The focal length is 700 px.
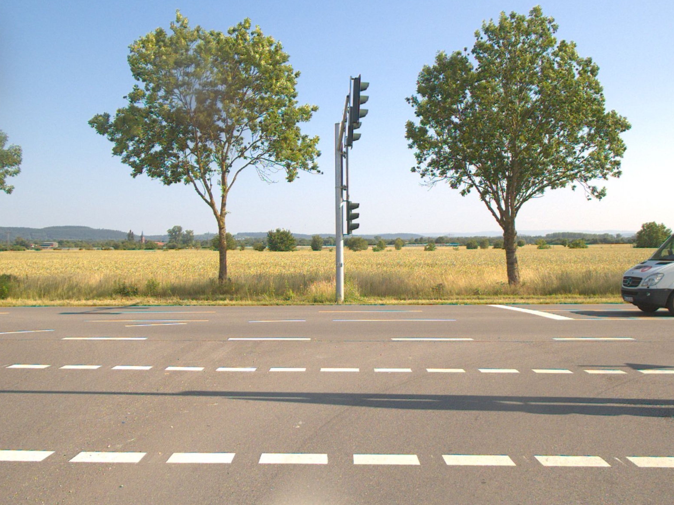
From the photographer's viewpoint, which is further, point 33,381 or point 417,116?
point 417,116

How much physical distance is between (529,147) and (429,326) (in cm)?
1933

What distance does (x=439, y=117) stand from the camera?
32.8m

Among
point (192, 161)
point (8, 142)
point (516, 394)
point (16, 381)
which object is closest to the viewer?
point (516, 394)

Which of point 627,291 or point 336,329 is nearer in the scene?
point 336,329

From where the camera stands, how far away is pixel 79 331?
46.9 ft

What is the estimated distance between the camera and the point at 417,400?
724cm

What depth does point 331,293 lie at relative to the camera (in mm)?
26002

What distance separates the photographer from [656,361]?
9.91m

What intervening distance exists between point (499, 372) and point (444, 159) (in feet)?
98.3

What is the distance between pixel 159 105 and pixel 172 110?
7.78 ft

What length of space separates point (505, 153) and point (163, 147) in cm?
1734

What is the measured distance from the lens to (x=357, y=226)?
2508 cm

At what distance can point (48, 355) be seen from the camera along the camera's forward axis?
10.4 meters

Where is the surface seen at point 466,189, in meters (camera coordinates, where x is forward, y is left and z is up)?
(38.31, -7.09, 3.29)

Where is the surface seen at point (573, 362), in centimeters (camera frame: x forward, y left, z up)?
(986, -334, -148)

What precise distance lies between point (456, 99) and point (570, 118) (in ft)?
28.6

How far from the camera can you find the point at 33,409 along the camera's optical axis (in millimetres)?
6734

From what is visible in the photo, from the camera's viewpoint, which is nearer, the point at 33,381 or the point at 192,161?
the point at 33,381

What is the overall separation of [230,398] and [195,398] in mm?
374

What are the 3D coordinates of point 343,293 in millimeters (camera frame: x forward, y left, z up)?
(25133, -240, -1423)

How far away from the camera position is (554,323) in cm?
1558

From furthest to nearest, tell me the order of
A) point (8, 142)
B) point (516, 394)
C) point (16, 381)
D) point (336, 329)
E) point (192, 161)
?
point (8, 142) → point (192, 161) → point (336, 329) → point (16, 381) → point (516, 394)
